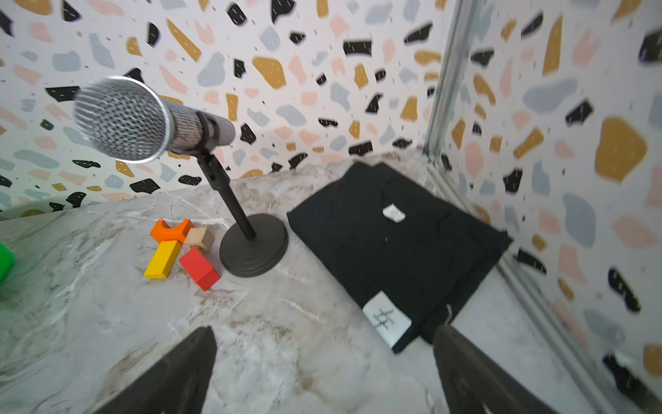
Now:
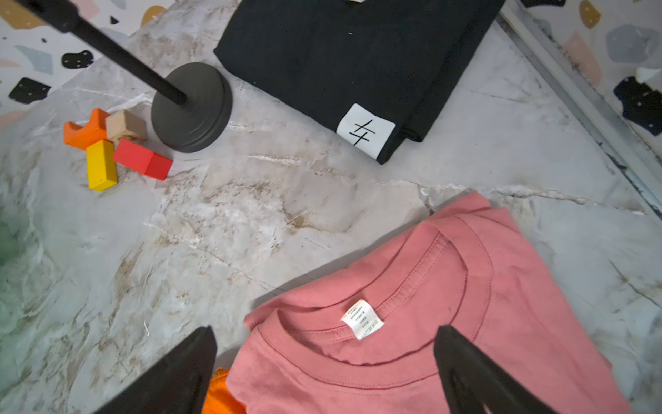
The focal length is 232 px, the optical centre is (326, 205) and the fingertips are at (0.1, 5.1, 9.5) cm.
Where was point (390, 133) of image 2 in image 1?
[406, 329]
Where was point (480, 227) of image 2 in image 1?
out of view
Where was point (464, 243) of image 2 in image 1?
out of view
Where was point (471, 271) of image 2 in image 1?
out of view
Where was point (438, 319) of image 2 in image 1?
out of view
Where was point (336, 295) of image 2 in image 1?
out of view
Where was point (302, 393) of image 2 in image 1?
out of view
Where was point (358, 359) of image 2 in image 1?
out of view
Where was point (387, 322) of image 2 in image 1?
out of view
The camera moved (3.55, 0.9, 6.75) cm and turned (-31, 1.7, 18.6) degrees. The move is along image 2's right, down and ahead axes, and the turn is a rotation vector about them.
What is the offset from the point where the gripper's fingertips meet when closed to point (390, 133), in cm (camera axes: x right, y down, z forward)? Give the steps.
Match in image 1: (406, 329)
Lens distortion: small, but non-square pixels can throw off triangulation
Depth: about 22.7 cm
Right of the camera: about 6.3 cm
Down from the camera: about -6.5 cm
From the fingertips = (right, down, depth) - fingertips = (6.3, -6.5, 22.7) - (0.1, 5.1, 9.5) = (6.2, -11.6, 13.2) cm
Between the fingers? no
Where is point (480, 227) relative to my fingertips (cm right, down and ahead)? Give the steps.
Match in image 1: out of view, so can't triangulate
Depth: about 19.0 cm
Right of the camera = (x - centre x) * depth / focal length = (480 - 326) * 19.0 / 232 = 12.6 cm
Down from the camera = (y - centre y) * depth / focal length = (227 - 205) * 19.0 / 232 = 1.8 cm
From the fingertips = (right, down, depth) - fingertips = (12.6, 1.8, 19.0) - (0.1, 5.1, 9.5) = (12.5, -3.3, 9.5) cm
Between the fingers? no
